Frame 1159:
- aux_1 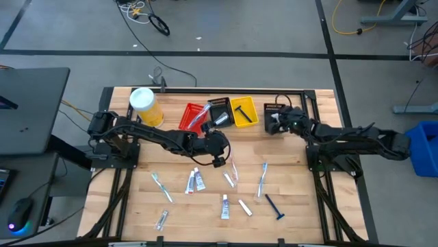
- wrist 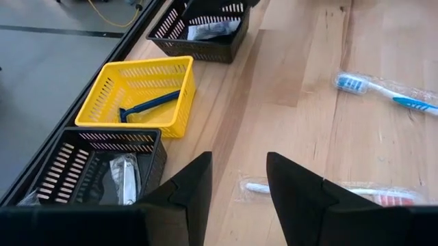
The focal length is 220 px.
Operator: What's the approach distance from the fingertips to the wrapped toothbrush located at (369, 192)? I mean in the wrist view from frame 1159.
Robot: 3.4 inches from the fingertips.
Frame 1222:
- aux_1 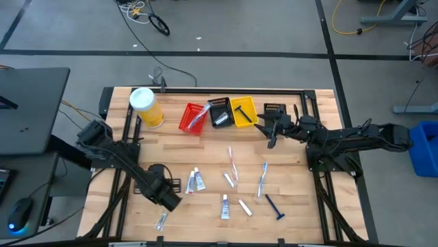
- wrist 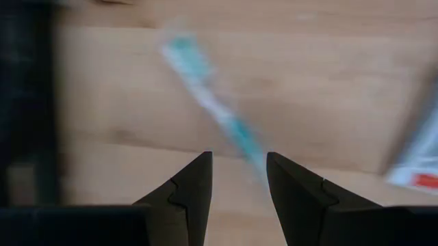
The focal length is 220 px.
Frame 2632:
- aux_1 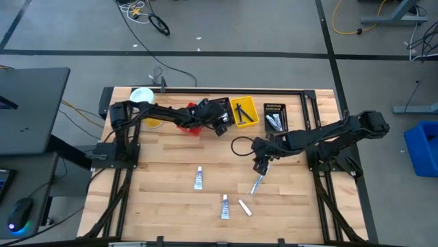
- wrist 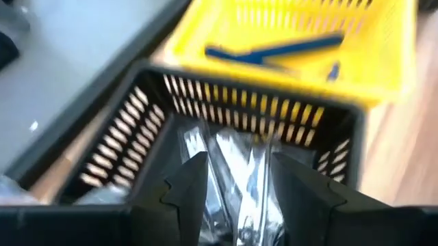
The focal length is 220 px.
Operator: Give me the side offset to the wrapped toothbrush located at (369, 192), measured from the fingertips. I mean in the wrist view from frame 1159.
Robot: Looks like 5.5 inches right.
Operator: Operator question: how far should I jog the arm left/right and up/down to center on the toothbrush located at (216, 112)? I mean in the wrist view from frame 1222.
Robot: 0.6 inches left and 0.3 inches up should do it.
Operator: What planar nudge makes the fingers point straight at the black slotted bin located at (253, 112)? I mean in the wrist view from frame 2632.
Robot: Shift 0.5 inches right and 0.4 inches up.
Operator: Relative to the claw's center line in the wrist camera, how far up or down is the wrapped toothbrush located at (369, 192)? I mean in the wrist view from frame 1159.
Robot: Approximately 3.3 inches down.
